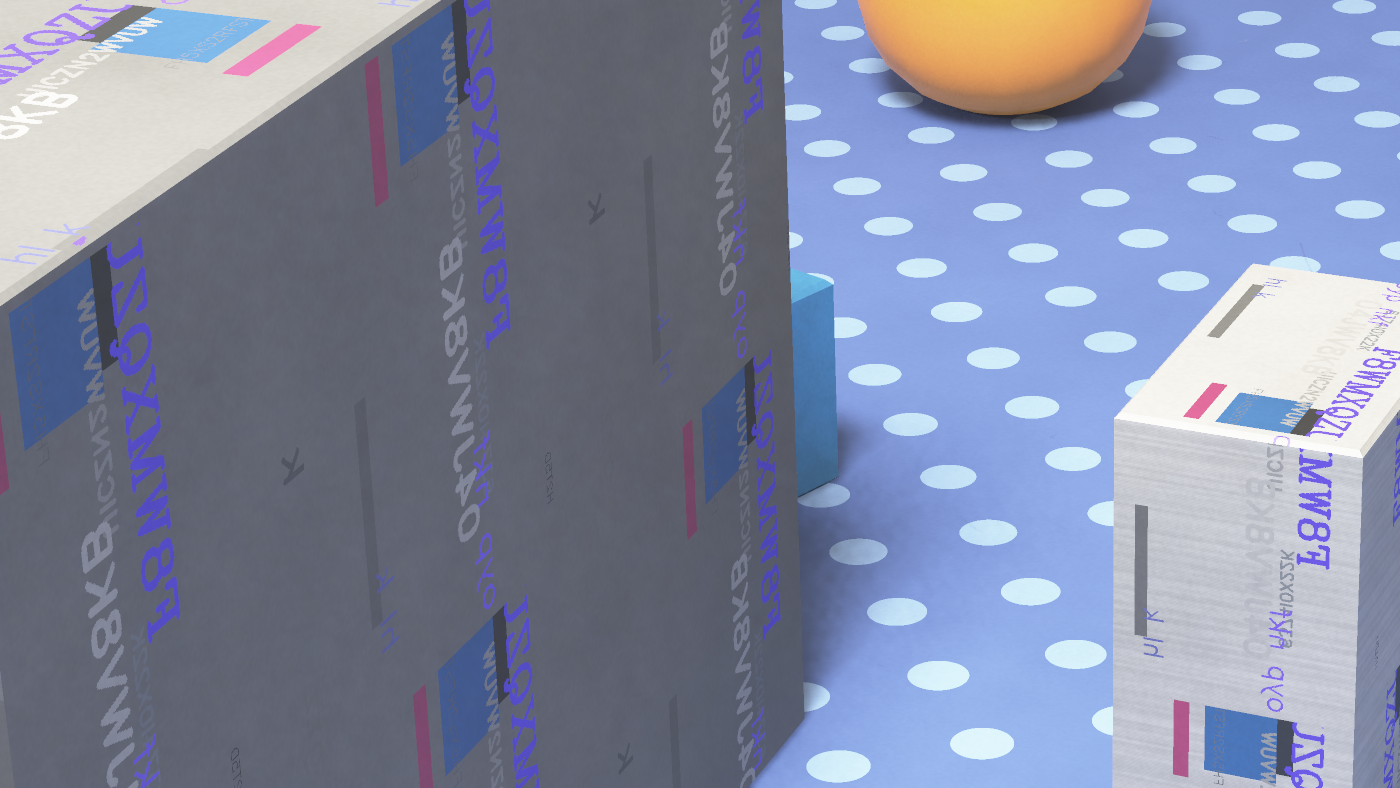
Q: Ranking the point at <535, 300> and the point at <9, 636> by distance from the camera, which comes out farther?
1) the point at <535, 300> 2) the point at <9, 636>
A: 1
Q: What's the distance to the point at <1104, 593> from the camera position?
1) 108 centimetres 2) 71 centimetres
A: 2
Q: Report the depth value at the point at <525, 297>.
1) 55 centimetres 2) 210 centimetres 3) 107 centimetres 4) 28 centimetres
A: 1
